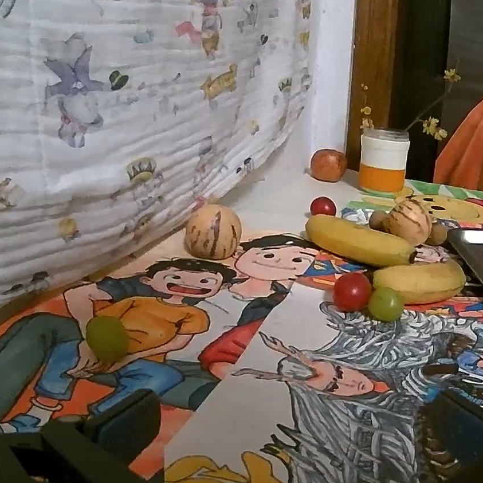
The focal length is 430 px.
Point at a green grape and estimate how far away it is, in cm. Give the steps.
Pixel: (384, 303)
Endpoints: (369, 299), (402, 310)
Span in the image = sqrt((402 - 369)^2 + (310 - 299)^2) = 35 px
Real span ≈ 2.5 cm
Depth = focal length * real span / span in the image = 430 * 2.5 / 35 = 30.7 cm
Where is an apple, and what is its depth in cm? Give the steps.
Pixel: (328, 165)
Endpoints: (310, 161), (345, 168)
Span in the image = sqrt((345 - 310)^2 + (168 - 161)^2) = 36 px
Real span ≈ 6.3 cm
Depth = focal length * real span / span in the image = 430 * 6.3 / 36 = 75.2 cm
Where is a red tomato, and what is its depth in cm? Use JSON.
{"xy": [352, 290], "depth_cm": 30.5}
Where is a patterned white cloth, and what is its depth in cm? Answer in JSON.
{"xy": [34, 93], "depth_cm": 19.6}
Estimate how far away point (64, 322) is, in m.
0.253
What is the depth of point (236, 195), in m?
0.545
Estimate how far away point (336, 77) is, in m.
0.733
